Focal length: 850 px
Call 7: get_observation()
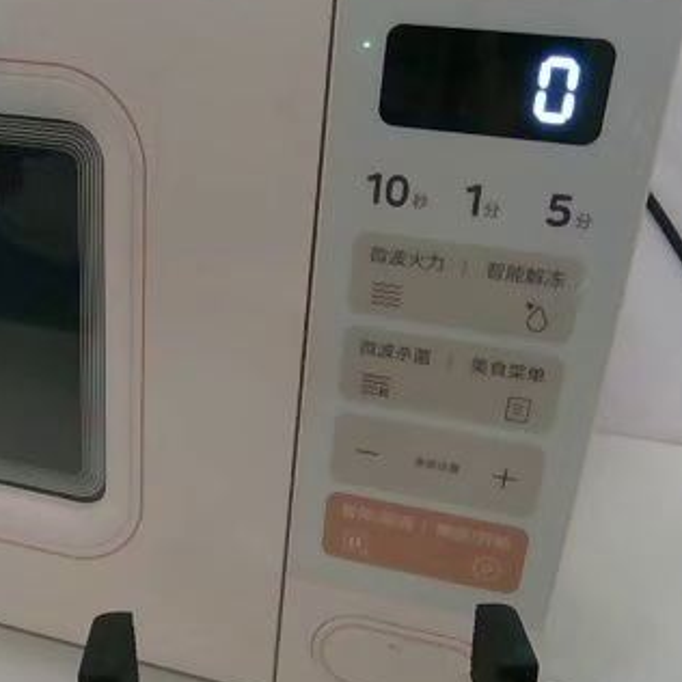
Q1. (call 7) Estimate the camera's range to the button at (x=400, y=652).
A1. About 268 millimetres

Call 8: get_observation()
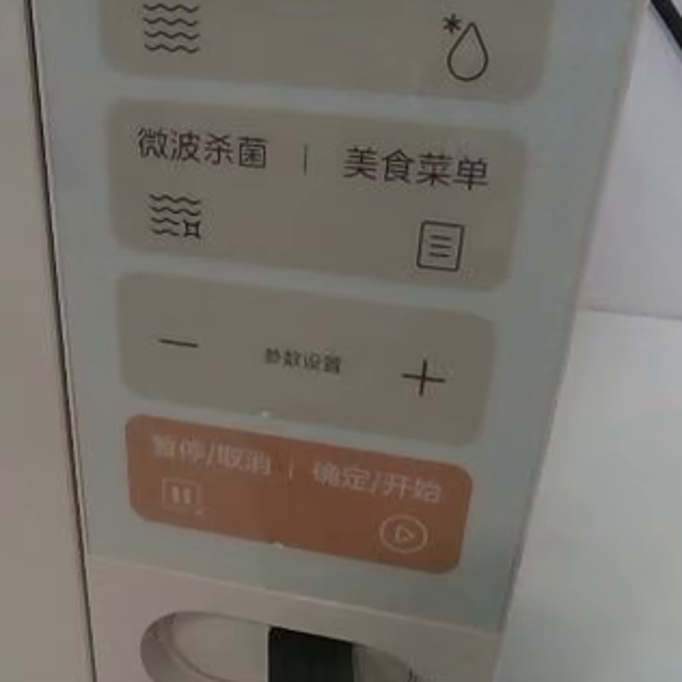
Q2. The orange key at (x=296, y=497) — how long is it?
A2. About 59 millimetres

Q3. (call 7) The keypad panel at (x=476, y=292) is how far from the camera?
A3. About 220 millimetres

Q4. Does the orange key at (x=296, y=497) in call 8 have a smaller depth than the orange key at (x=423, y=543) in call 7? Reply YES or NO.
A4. YES

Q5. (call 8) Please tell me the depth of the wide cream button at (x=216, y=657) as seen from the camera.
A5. About 180 millimetres

